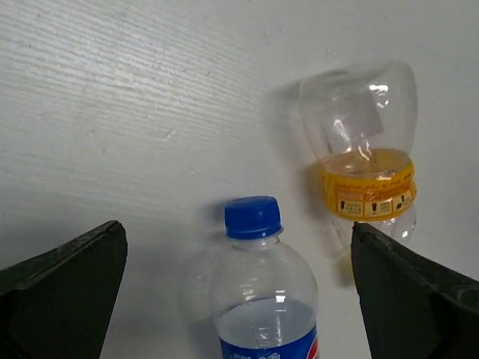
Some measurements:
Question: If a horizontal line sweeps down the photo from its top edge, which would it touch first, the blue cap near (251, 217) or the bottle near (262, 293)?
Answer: the blue cap

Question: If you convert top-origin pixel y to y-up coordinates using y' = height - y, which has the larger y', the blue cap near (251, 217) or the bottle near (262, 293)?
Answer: the blue cap

